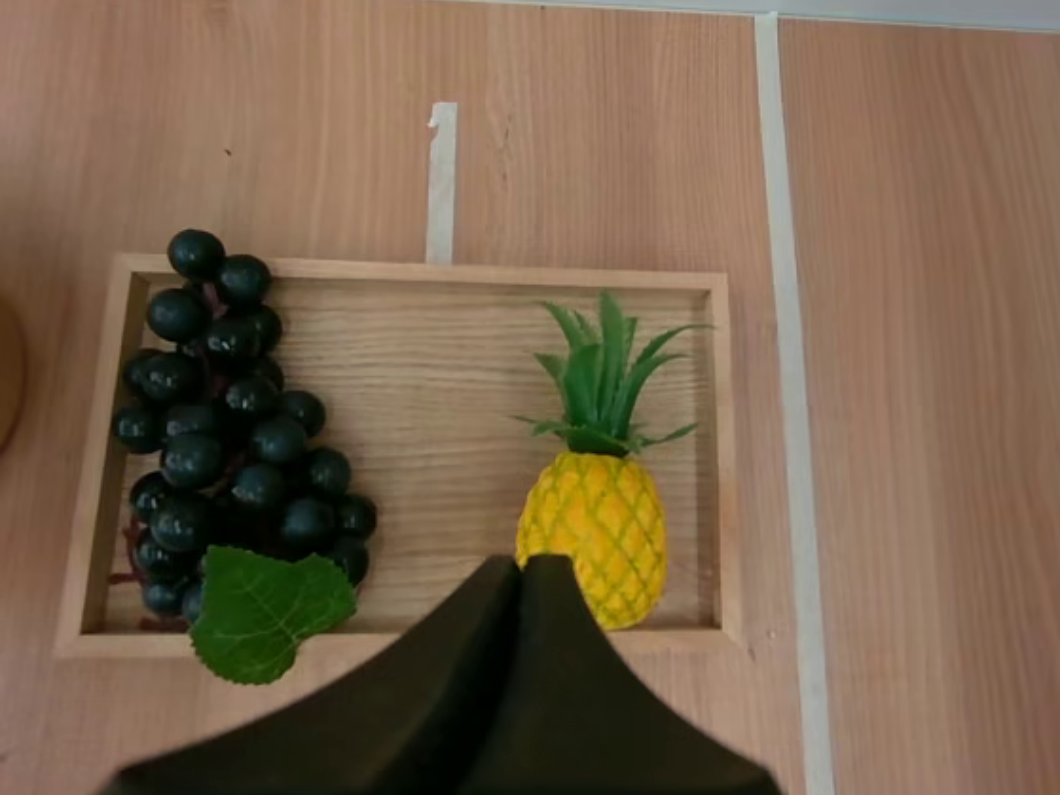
1. Would a rightward swipe starting at the pineapple at x=592, y=509, as seen by the camera, head toward the green leaf at x=262, y=604?
no
2. Should a rope on the green leaf at x=262, y=604 be pulled leftwards to centre it in the frame?
no
